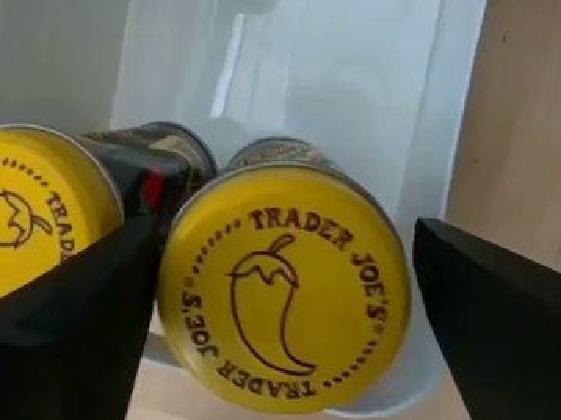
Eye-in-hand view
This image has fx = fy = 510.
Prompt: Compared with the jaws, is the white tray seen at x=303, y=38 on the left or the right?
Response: Relative to my fingers, the white tray seen at x=303, y=38 is on my right.

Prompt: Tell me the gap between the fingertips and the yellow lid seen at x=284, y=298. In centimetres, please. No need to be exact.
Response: Straight-line range from the fingertips to the yellow lid seen at x=284, y=298: 2 cm.

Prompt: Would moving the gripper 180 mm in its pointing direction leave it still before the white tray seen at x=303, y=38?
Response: No

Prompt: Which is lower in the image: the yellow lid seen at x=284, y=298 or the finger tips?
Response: The yellow lid seen at x=284, y=298 is lower in the image.

